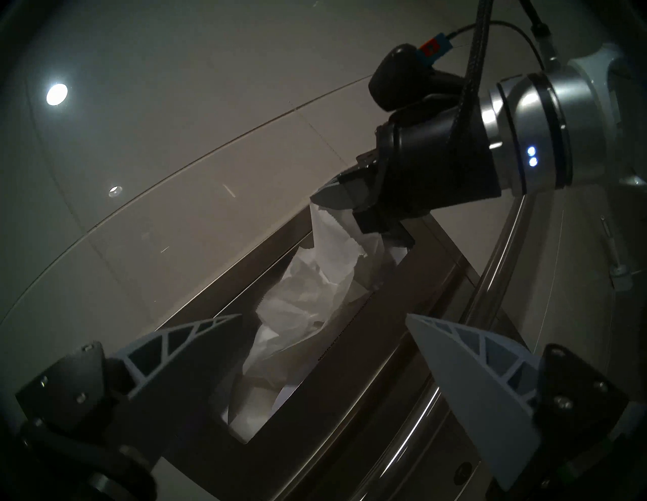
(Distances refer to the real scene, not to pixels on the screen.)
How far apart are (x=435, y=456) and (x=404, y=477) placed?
11.5 cm

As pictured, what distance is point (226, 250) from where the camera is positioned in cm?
25.3

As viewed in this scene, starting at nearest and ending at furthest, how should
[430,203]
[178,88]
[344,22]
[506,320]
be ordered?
[430,203]
[178,88]
[506,320]
[344,22]

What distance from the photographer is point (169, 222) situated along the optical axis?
0.782 feet

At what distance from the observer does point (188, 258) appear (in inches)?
9.33

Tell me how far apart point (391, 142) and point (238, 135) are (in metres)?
0.212

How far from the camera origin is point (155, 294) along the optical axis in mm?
218

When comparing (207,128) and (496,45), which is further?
(496,45)

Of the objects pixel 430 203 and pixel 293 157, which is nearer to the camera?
pixel 430 203

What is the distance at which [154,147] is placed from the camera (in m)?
0.249

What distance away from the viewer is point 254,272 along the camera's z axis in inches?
9.95

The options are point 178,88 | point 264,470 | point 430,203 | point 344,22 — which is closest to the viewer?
point 430,203

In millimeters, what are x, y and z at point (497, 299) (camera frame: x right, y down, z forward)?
(222, 61, 290)

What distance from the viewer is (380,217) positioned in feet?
0.481

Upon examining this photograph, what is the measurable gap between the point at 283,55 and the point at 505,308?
1.859 ft

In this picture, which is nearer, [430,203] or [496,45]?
[430,203]

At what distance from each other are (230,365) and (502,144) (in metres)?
0.282

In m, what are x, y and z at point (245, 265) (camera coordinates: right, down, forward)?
(-0.080, 0.014, 0.251)

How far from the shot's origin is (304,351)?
10.07 inches

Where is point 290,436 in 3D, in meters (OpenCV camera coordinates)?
(-0.033, 0.186, 0.226)

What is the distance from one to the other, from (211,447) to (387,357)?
0.693ft

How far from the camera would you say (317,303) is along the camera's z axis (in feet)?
0.744

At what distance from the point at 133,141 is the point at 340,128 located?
0.272 m
